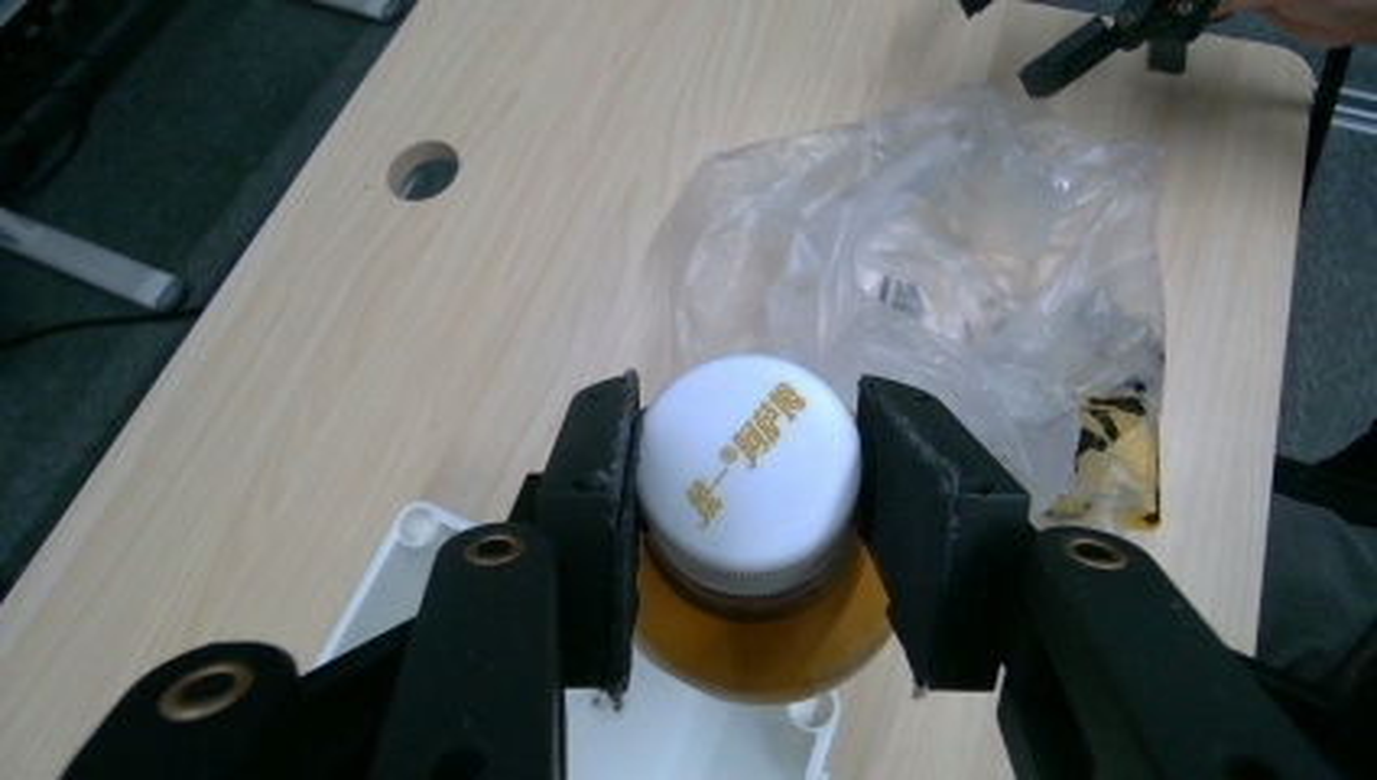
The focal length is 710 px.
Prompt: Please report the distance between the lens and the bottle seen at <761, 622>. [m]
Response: 0.098 metres

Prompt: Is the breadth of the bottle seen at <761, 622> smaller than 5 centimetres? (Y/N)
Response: Y

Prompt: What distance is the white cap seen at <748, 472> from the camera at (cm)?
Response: 9.0 centimetres

